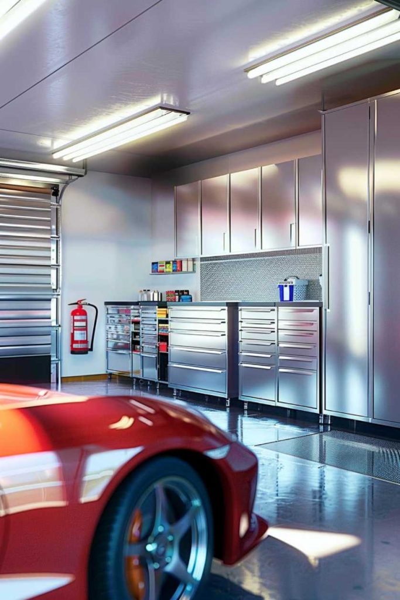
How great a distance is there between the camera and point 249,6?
408 centimetres

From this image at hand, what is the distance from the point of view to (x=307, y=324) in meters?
5.93

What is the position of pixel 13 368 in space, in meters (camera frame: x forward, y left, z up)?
(8.43, 2.52, -0.93)

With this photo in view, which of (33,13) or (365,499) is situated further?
(33,13)

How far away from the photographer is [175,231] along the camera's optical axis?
880 cm

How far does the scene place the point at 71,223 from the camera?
912 centimetres

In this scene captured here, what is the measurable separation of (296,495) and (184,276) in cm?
587

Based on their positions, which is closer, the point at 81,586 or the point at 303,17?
the point at 81,586

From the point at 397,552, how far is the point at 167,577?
1207 mm

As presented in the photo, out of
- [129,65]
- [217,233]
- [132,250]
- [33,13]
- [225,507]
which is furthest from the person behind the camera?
[132,250]

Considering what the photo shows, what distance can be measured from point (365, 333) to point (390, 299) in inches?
14.9

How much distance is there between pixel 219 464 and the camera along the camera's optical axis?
200 cm

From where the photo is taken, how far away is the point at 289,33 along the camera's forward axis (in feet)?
14.8

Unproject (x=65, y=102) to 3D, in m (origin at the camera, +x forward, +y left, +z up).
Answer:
(6.14, 1.32, 1.95)

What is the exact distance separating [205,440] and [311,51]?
362 cm

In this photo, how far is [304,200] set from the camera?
6.73 m

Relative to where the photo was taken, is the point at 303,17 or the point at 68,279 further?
the point at 68,279

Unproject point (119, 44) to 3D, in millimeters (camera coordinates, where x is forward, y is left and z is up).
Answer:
(4715, 612, 1931)

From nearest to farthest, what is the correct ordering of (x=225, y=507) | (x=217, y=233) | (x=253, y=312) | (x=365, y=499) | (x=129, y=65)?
(x=225, y=507) → (x=365, y=499) → (x=129, y=65) → (x=253, y=312) → (x=217, y=233)

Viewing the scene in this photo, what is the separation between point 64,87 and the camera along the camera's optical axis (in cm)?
570

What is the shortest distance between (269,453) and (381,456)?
81 centimetres

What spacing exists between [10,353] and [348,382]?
488 centimetres

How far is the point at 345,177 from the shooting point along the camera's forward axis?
216 inches
